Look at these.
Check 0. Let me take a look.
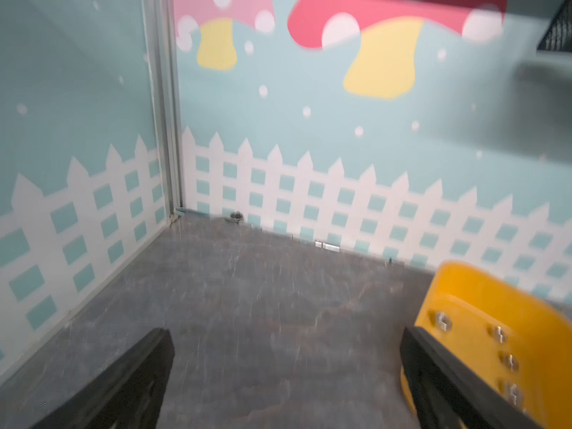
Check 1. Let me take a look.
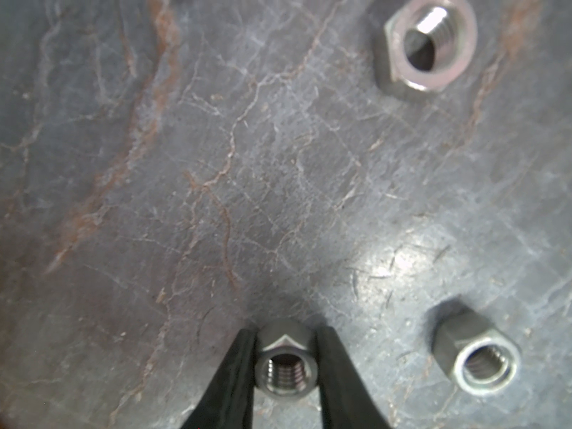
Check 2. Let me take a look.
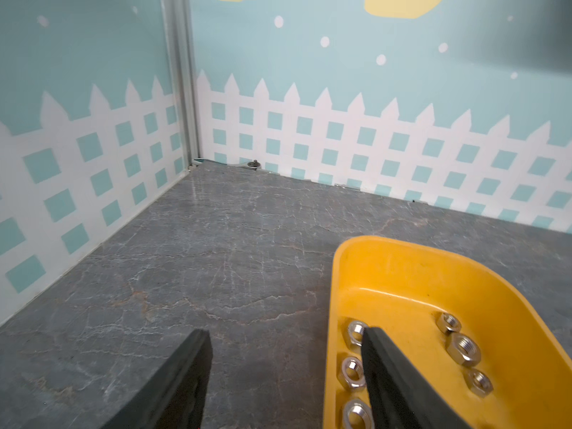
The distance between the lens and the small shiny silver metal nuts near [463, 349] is 22.3 centimeters.
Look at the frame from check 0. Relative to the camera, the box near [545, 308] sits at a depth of 33.8 centimeters.
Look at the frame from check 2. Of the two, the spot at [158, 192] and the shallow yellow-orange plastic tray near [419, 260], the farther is the spot at [158, 192].
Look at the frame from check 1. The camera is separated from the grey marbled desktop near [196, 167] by 8.3 centimeters.
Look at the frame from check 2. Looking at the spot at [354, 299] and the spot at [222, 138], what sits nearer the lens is the spot at [354, 299].
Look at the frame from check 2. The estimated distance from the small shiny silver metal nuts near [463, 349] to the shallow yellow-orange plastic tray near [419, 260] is 8.0 centimeters.
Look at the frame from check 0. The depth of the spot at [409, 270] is 44.8 centimeters.
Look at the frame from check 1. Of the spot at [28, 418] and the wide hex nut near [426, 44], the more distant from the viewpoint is the spot at [28, 418].
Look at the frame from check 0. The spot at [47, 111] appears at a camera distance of 25.7 centimeters.
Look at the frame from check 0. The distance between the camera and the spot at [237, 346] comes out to 28.9 centimeters.
